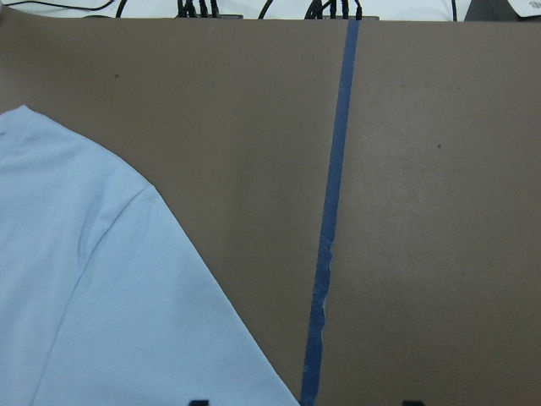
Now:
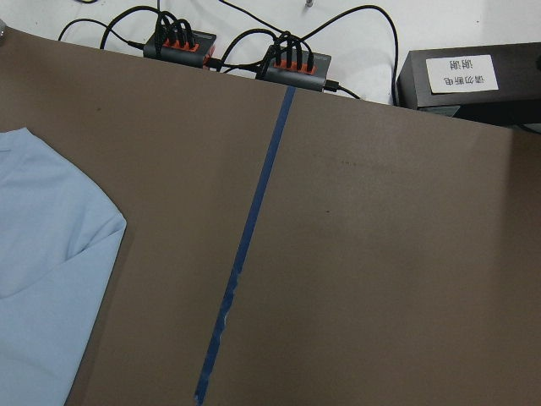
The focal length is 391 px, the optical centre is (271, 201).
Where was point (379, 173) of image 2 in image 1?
[493, 96]
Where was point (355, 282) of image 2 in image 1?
[505, 231]
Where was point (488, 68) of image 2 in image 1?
out of view
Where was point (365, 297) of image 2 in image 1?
[527, 250]
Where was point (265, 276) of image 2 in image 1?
[370, 240]
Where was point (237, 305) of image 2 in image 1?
[338, 286]
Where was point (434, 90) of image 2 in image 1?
[520, 18]
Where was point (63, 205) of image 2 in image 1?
[74, 186]
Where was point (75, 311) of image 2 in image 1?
[94, 324]
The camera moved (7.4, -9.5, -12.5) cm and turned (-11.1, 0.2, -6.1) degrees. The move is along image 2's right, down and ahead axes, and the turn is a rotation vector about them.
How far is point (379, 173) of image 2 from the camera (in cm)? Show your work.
In image 1: (493, 96)
Lens distortion: small
With the camera's turn undone = (493, 96) rotated by (11.1, -0.2, 6.1) degrees = (521, 36)
Parallax in x = 521 - 379 = 142 px
Pixels from centre = 521 - 271 = 250 px
Depth = (focal length * move right - pixels from centre * move ahead) / parallax = (391 * 7.4 - 250 * (-12.5)) / 142 = (2893.4 - (-3125)) / 142 = 6018.4 / 142 = 42.4 cm
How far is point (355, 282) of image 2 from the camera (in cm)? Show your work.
In image 1: (505, 231)
Lens distortion: small
With the camera's turn undone = (505, 231) rotated by (11.1, -0.2, 6.1) degrees = (502, 180)
Parallax in x = 502 - 355 = 147 px
Pixels from centre = 502 - 271 = 231 px
Depth = (focal length * move right - pixels from centre * move ahead) / parallax = (391 * 7.4 - 231 * (-12.5)) / 147 = (2893.4 - (-2887.5)) / 147 = 5780.9 / 147 = 39.3 cm
